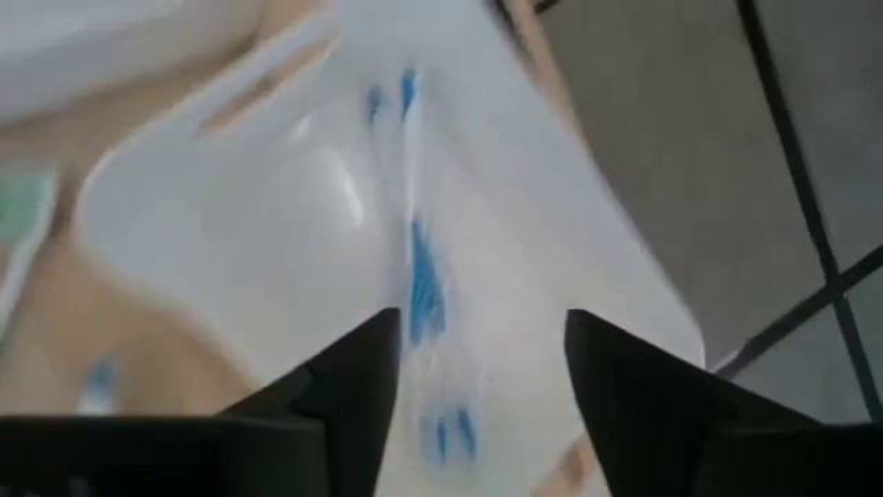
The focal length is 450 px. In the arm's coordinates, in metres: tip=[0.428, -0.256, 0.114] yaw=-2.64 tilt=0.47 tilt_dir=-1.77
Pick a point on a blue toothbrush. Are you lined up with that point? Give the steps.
Blue toothbrush: at (418, 282)
Going straight down, the gripper lands at: (391, 288)
Error right in the image: about 0.013 m
Error up in the image: about 0.003 m
Image right, in the arm's axes = (cos(yaw), sin(yaw)) = (cos(-2.64), sin(-2.64)) = (-0.877, -0.481)
Image up, in the arm's axes = (-sin(yaw), cos(yaw)) = (0.481, -0.877)
Move = error right * image right + error up * image up = 0.013 * (-0.877, -0.481) + 0.003 * (0.481, -0.877) = (-0.010, -0.009) m
Target = tip + move = (0.428, -0.256) + (-0.010, -0.009) = (0.418, -0.265) m
Length of the move = sqrt((-0.010)^2 + (-0.009)^2) = 0.013 m
Lined up (within 0.02 m)? 0.013 < 0.02, so yes
